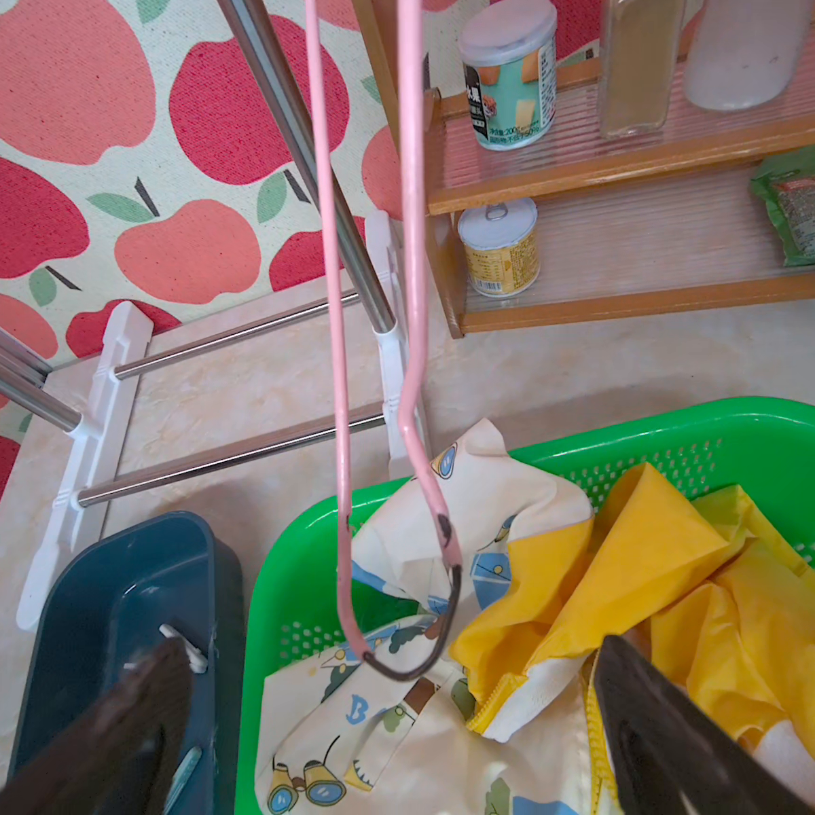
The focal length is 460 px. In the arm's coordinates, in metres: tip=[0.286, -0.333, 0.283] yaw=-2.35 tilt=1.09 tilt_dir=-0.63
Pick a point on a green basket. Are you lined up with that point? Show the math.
Green basket: pixel (809, 425)
Spot straight below the gripper: (491, 702)
Offset right in the picture ≈ 0.191 m
Offset up in the picture ≈ 0.118 m
Picture right, in the arm's axes = (cos(yaw), sin(yaw)) = (cos(-2.35), sin(-2.35)) = (-0.703, -0.711)
Picture up, in the arm's axes = (-sin(yaw), cos(yaw)) = (0.711, -0.703)
Move = offset right × picture right + offset up × picture up = 0.191 × (-0.703, -0.711) + 0.118 × (0.711, -0.703) = (-0.050, -0.219) m
Goal = tip + move = (0.286, -0.333) + (-0.050, -0.219) = (0.236, -0.552) m
Length of the move = √((-0.050)² + (-0.219)²) = 0.225 m
Lined up (within 0.02 m)? 0.225 ≥ 0.02, so no
